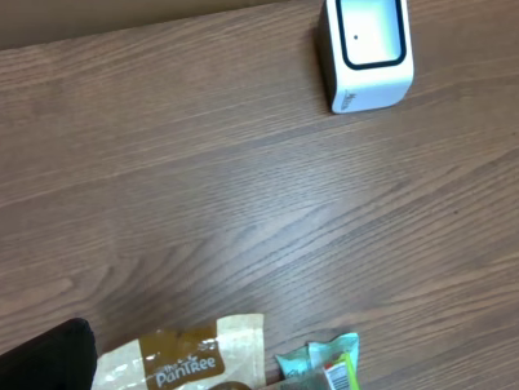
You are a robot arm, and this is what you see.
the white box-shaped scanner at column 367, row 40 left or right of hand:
right
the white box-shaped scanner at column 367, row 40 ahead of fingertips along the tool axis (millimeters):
397
